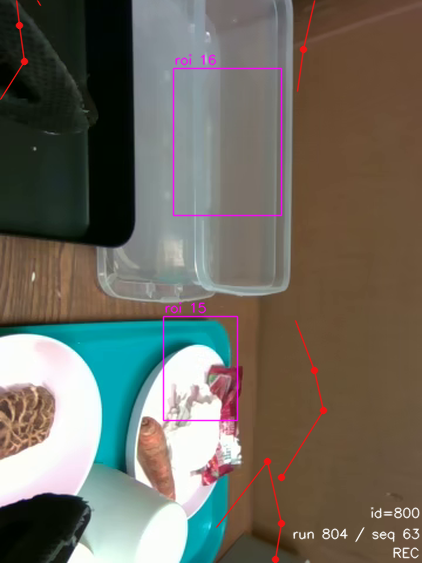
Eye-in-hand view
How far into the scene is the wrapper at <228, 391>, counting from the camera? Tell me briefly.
I'd estimate 0.431 m.
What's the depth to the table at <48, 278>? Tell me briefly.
Close to 0.282 m.
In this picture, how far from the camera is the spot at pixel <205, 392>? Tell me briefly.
I'd say 0.429 m.
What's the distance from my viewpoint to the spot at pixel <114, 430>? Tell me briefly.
0.328 m or so.
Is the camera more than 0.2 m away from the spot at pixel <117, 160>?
Yep.
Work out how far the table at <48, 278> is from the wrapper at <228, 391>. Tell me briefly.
0.242 m or so.
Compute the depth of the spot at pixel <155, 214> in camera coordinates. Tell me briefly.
Maybe 0.300 m.
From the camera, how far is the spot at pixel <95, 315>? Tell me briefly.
Maybe 0.319 m.
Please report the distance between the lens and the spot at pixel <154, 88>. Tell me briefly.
The camera is 0.313 m from the spot at pixel <154, 88>.
